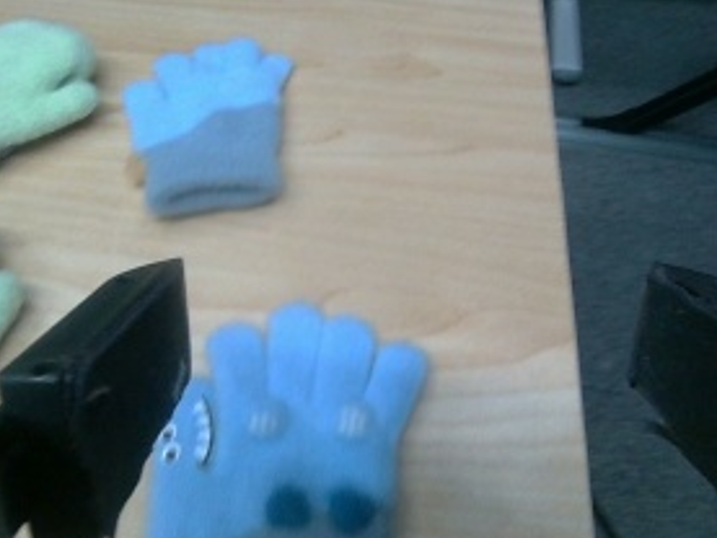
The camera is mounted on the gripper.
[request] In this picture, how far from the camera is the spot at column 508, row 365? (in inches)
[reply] Approx. 8.1 in
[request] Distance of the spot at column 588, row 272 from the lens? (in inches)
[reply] Approx. 39.3 in
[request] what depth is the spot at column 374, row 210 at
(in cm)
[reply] Approx. 25.2 cm
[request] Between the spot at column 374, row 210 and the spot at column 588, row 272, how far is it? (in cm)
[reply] Approx. 84.7 cm
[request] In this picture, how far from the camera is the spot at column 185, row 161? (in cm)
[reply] Approx. 24.4 cm
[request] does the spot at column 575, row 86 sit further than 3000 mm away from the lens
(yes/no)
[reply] No
